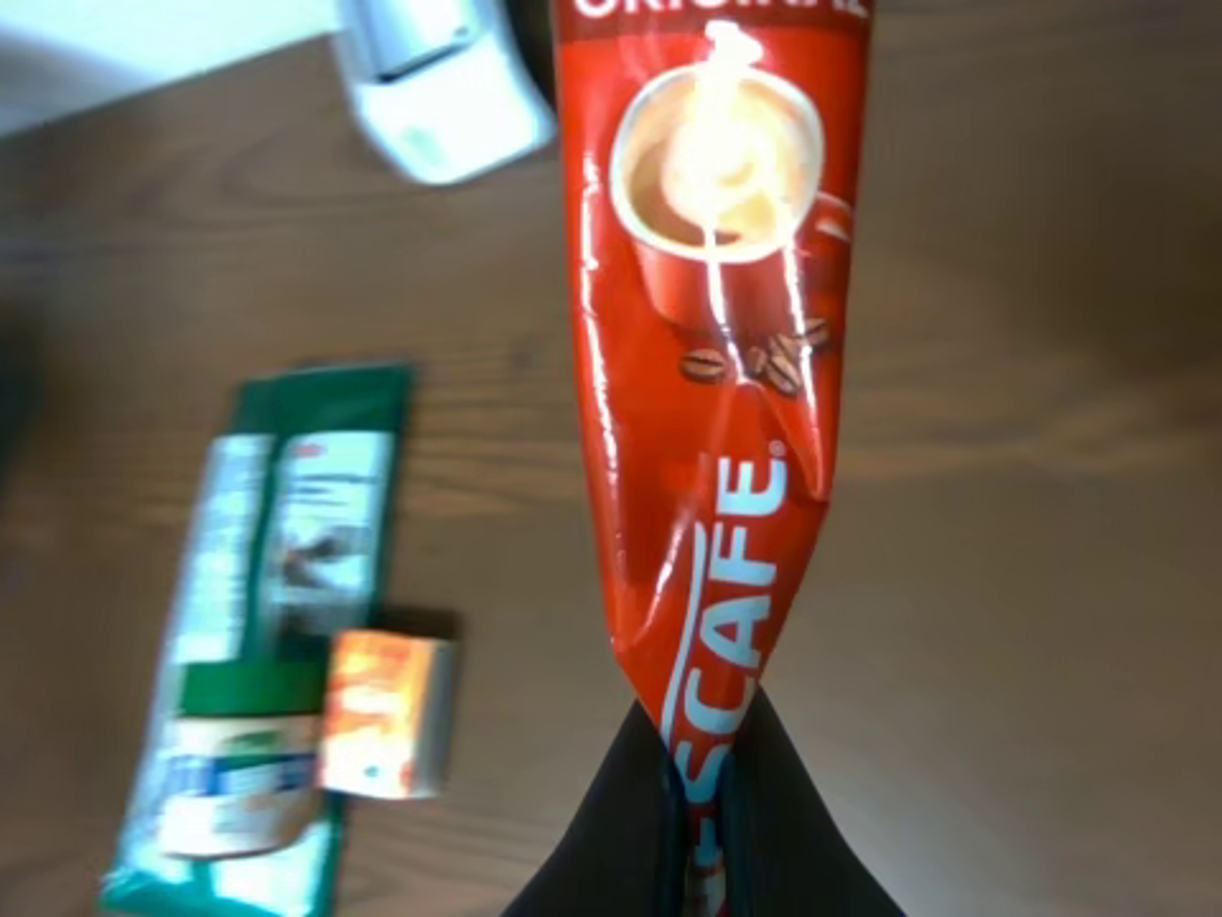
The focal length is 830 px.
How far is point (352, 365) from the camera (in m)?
0.488
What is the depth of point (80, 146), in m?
0.642
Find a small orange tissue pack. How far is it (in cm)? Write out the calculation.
Position in the image: (385, 711)
Opposite edges: (378, 795), (394, 636)
Size in pixels = √((394 − 378)² + (795 − 636)²) = 160 px
True size ≈ 7.3 cm
Distance = focal length × true size ÷ size in pixels = 830 × 7.3 ÷ 160 = 37.9 cm
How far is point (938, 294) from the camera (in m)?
0.377
